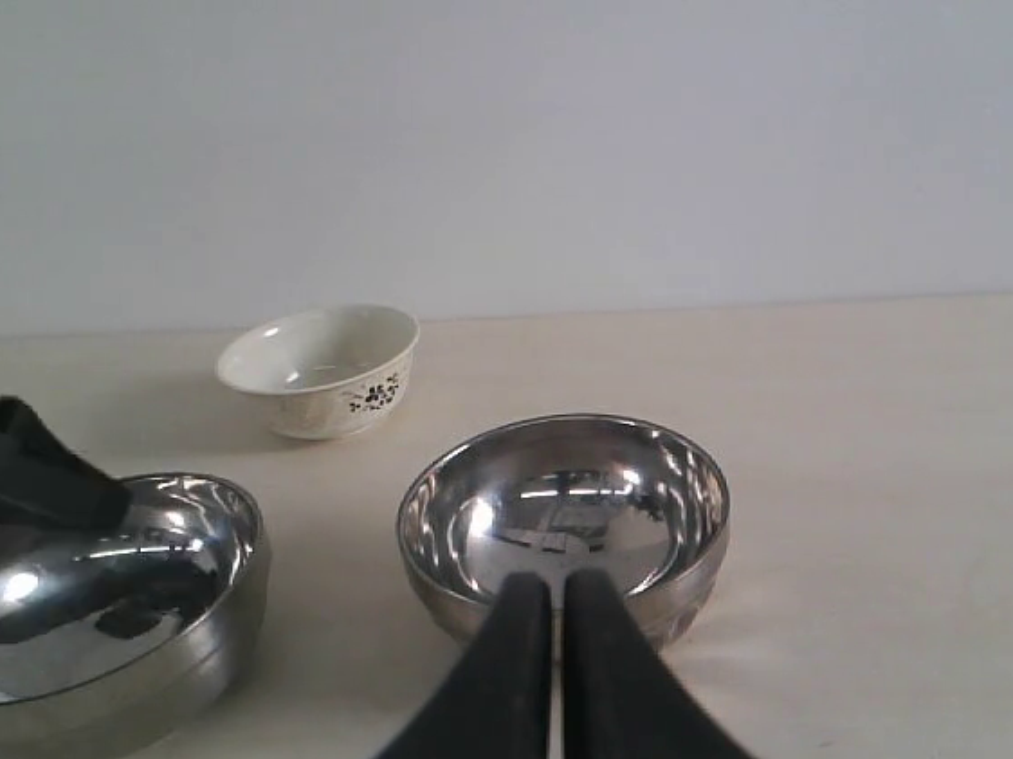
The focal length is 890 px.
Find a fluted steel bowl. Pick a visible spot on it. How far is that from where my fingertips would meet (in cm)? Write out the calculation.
Where the fingertips would meet: at (559, 633), depth ≈ 12.0 cm
Fluted steel bowl: at (552, 496), depth ≈ 41.1 cm
Ahead = object depth - fingertip depth = 41.1 - 12.0 = 29.1 cm
Right of the fingertips ≈ -0.5 cm
Down from the fingertips ≈ 1.4 cm
Distance = √(ahead² + right² + down²) = √(29.1² + (-0.5)² + 1.4²) = 29.1 cm
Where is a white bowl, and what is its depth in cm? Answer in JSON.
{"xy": [343, 395], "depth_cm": 52.6}
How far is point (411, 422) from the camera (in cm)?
58.0
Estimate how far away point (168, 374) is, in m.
0.682
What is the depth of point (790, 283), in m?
0.686
